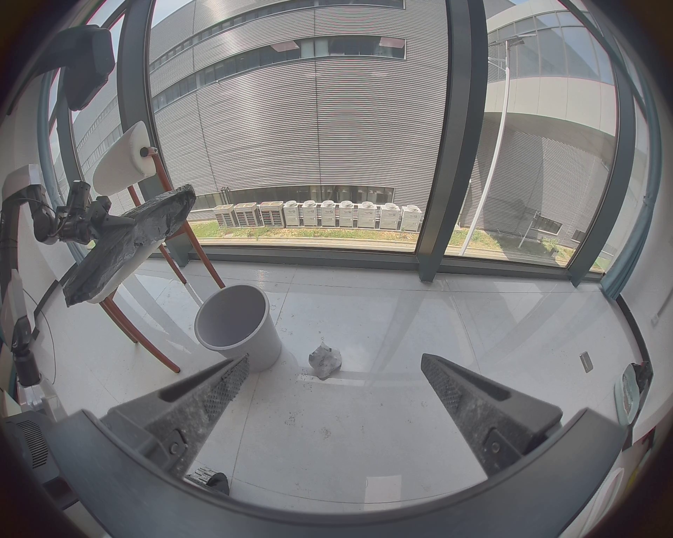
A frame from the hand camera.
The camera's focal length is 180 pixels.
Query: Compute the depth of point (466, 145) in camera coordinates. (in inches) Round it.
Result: Depth: 18 inches.
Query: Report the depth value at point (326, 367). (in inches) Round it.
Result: 21 inches from the camera.
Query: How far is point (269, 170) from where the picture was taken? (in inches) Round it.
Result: Approximately 30 inches.
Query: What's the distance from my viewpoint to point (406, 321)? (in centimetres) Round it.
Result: The camera is 70 centimetres from point (406, 321).
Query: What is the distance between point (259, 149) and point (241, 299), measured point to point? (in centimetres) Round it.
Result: 65 centimetres
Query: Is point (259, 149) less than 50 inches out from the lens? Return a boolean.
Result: true
